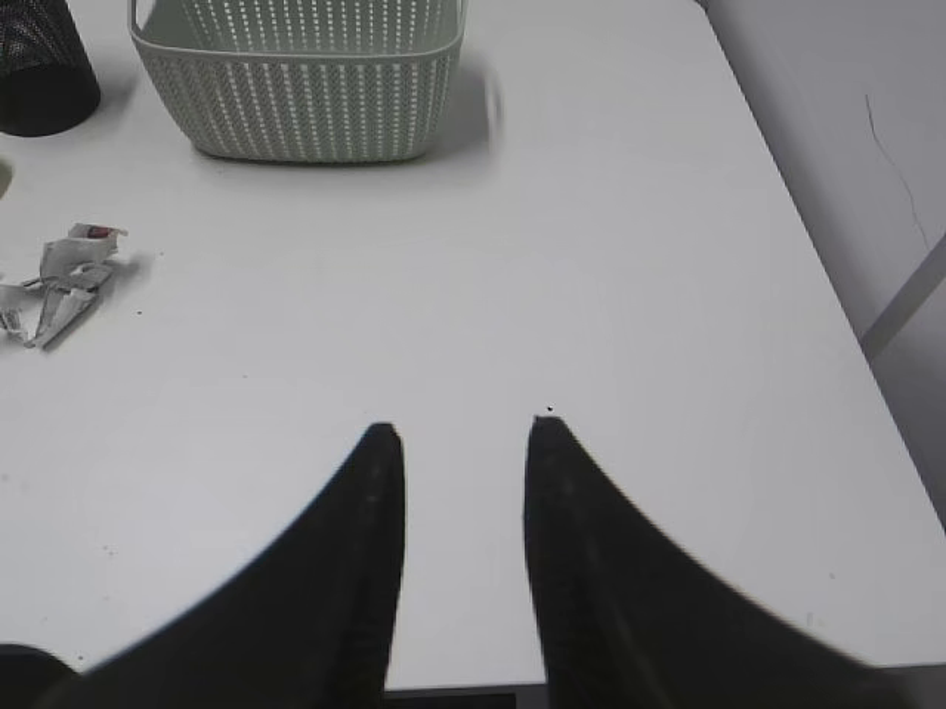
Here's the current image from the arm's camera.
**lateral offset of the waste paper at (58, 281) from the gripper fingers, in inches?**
Left: 8.8 inches

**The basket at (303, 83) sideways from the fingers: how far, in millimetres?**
Left: 92 millimetres

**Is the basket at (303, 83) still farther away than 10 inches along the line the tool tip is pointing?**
Yes

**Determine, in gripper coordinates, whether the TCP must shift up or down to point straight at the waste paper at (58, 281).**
Down

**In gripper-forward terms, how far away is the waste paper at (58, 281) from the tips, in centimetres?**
Approximately 28.7 centimetres

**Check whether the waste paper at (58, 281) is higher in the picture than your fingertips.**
Yes

